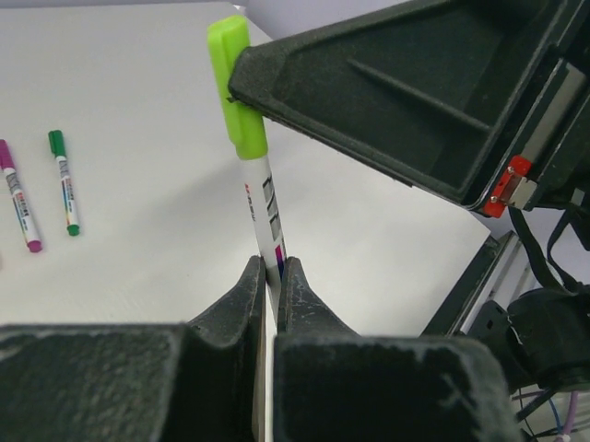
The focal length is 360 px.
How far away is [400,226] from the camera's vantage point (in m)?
0.53

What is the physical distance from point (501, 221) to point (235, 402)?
2.238ft

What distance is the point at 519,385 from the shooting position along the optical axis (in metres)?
0.36

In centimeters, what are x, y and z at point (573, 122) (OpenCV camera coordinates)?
(8.7, -3.1, 11.1)

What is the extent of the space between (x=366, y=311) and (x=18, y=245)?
35.7 centimetres

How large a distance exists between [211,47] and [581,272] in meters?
0.70

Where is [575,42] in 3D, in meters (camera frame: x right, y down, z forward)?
(0.084, -0.054, 0.106)

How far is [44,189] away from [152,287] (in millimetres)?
154

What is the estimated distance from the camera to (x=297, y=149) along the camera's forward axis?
548 millimetres

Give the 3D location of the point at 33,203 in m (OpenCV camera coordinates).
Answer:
(-0.256, -0.020, 0.352)

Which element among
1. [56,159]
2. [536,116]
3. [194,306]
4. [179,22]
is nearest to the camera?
[536,116]

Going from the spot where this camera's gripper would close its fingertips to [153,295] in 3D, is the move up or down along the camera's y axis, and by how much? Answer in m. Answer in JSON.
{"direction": "down", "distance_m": 0.049}

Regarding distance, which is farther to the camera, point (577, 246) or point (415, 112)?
point (577, 246)

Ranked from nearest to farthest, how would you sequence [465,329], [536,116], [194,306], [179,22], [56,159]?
[536,116] → [194,306] → [56,159] → [465,329] → [179,22]

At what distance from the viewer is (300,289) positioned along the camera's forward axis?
0.11m

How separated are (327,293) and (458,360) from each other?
38.8 cm

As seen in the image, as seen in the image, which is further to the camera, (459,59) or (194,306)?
(194,306)

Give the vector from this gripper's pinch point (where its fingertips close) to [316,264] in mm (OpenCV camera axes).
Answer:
(26, 31, 284)

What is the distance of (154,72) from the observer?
533mm

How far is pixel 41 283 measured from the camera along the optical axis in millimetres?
312

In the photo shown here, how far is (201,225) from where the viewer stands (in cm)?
40.7

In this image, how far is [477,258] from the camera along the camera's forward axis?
55.7cm

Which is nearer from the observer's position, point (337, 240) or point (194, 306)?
point (194, 306)

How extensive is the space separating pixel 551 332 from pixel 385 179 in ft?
1.07

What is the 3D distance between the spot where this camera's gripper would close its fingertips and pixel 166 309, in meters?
0.23

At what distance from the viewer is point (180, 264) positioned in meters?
0.37

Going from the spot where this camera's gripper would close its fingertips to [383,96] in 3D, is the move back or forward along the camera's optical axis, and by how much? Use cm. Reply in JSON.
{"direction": "back", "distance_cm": 3.8}
